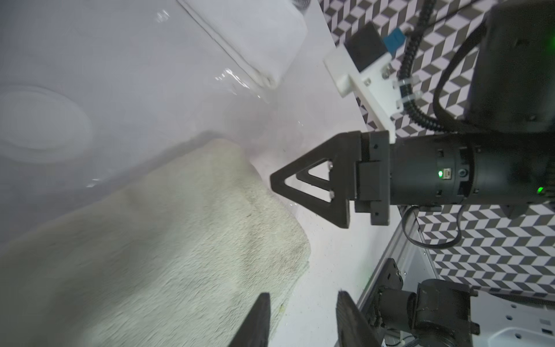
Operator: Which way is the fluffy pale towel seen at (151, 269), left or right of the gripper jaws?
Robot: left
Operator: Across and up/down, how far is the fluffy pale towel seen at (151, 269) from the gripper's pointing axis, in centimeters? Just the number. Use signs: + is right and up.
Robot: -10.6, -4.2
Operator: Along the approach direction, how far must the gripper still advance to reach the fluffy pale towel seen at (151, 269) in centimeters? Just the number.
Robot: 4.5
